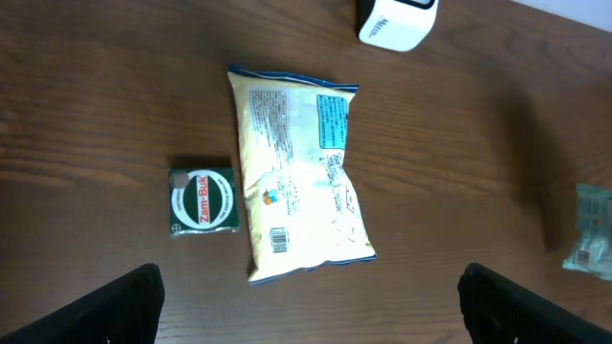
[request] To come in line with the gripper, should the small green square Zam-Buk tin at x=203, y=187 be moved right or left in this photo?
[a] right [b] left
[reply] [a] right
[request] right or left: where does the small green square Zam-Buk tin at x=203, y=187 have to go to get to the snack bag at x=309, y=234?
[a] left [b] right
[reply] [b] right
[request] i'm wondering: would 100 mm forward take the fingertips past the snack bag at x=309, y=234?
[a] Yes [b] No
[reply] [b] No
